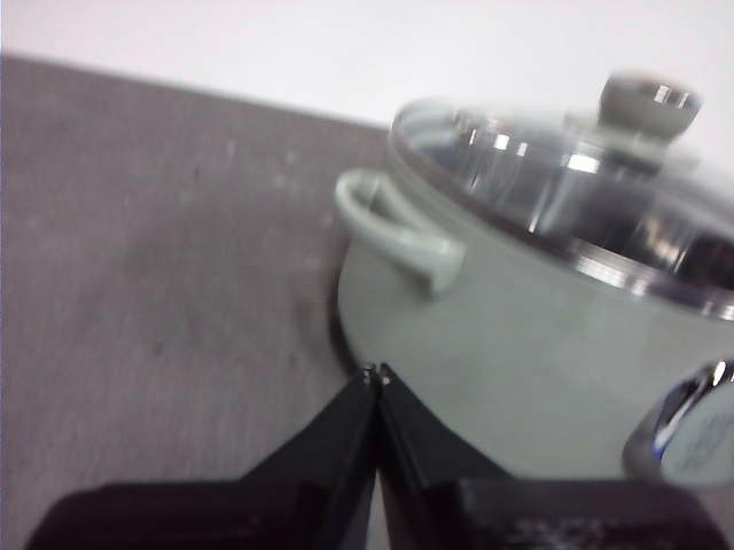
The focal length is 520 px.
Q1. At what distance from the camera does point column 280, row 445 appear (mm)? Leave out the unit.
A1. 257

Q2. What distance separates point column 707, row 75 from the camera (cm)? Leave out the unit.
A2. 86

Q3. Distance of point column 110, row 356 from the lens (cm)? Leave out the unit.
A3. 28

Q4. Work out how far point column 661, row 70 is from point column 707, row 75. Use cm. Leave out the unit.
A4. 9

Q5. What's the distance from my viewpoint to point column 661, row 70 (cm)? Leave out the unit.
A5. 84

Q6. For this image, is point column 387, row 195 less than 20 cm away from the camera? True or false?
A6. false

